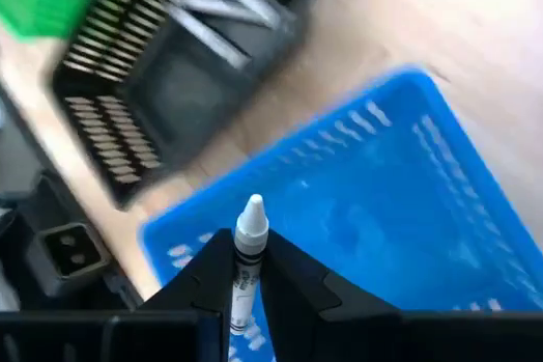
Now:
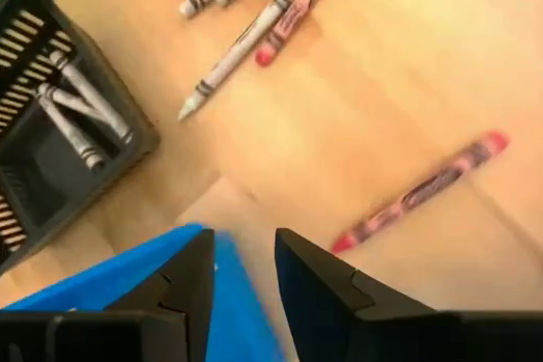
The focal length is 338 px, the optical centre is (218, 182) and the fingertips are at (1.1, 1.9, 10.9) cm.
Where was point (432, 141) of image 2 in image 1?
out of view
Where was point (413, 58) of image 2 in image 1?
out of view
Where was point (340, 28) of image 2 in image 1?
out of view
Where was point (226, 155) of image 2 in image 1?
[395, 31]
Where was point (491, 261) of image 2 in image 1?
out of view
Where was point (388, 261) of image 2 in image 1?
out of view
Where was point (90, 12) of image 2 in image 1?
out of view
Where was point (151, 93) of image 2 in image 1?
out of view
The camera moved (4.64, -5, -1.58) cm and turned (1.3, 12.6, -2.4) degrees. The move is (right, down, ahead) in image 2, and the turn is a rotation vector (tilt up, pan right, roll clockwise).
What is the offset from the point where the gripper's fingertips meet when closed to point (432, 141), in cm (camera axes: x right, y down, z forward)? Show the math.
Match in image 1: out of view, so can't triangulate
Depth ≈ 15.6 cm
Right of the camera = (x − centre x) × depth / focal length = (432 − 218) × 15.6 / 338 = 9.9 cm
Down from the camera = (y − centre y) × depth / focal length = (141 − 182) × 15.6 / 338 = -1.9 cm
From the fingertips = (right, down, depth) − fingertips = (9.9, -1.9, 15.6) − (1.1, 1.9, 10.9) = (8.8, -3.8, 4.7) cm
Between the fingers? no
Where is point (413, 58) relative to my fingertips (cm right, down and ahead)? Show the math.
Match in image 1: out of view, so can't triangulate
Depth ≈ 15.7 cm
Right of the camera = (x − centre x) × depth / focal length = (413 − 218) × 15.7 / 338 = 9.1 cm
Down from the camera = (y − centre y) × depth / focal length = (58 − 182) × 15.7 / 338 = -5.8 cm
From the fingertips = (right, down, depth) − fingertips = (9.1, -5.8, 15.7) − (1.1, 1.9, 10.9) = (8.0, -7.7, 4.8) cm
Between the fingers? no
